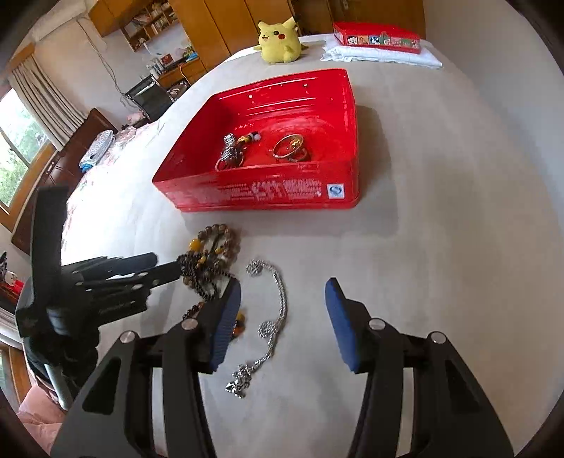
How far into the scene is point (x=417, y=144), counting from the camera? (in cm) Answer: 23.4 centimetres.
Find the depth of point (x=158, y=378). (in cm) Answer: 17.5 centimetres.
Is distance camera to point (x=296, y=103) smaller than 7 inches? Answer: No.
